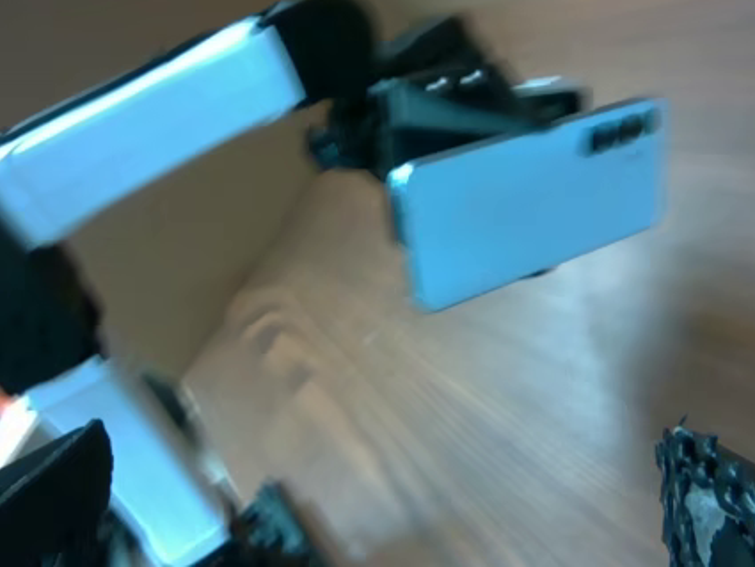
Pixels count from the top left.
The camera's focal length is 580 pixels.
Would the hand remain short of the phone following a 3 inches forward move along its axis?

yes

The phone, relative to the gripper: left side or right side?

Looks like right.

